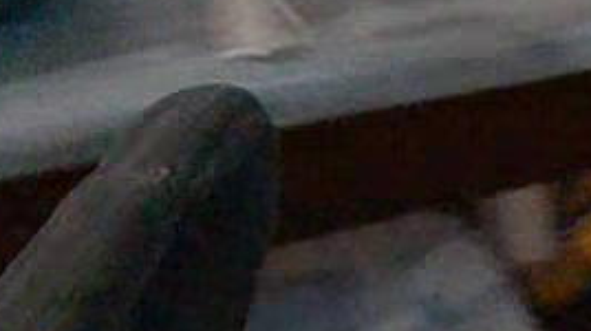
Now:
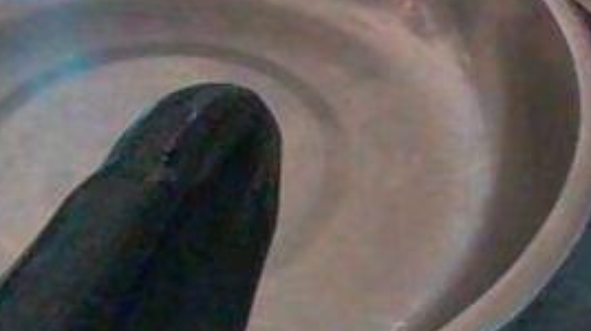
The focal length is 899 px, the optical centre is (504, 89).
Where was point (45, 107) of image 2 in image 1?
out of view
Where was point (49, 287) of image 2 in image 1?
on the gripper
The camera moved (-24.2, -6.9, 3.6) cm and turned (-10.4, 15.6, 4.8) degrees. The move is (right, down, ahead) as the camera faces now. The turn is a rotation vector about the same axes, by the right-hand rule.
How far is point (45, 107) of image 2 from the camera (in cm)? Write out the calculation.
Match in image 1: out of view, so can't triangulate
Estimated depth ~ 17.8 cm
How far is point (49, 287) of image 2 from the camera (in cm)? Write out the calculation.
Match in image 1: it moves with the camera, so can't triangulate
Estimated depth ~ 6.4 cm
